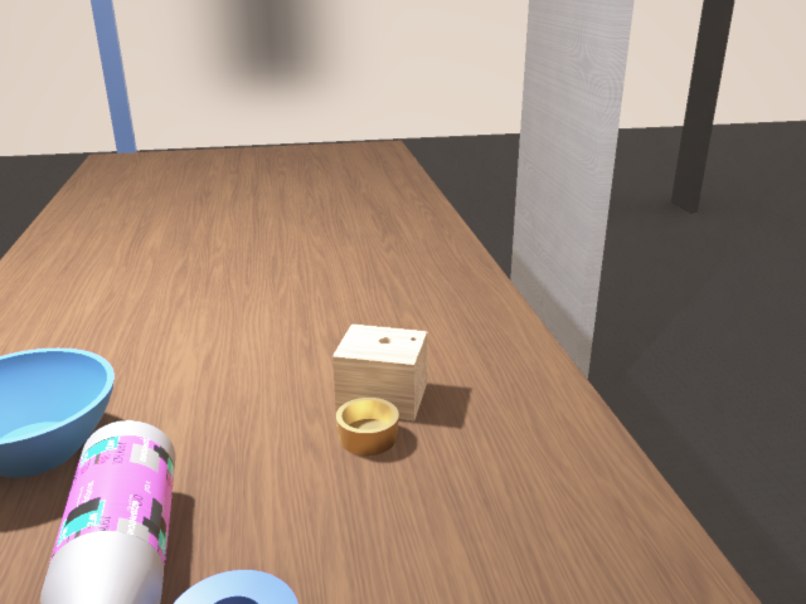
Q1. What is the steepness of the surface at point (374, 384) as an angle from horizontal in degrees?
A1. 90°

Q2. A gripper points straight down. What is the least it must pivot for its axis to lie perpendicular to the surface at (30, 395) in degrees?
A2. 54°

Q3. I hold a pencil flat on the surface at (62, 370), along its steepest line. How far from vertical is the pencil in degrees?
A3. 26°

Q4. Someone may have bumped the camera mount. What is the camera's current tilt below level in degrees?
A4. 25°

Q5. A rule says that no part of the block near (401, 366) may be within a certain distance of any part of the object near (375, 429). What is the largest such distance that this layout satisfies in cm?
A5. 0.6 cm

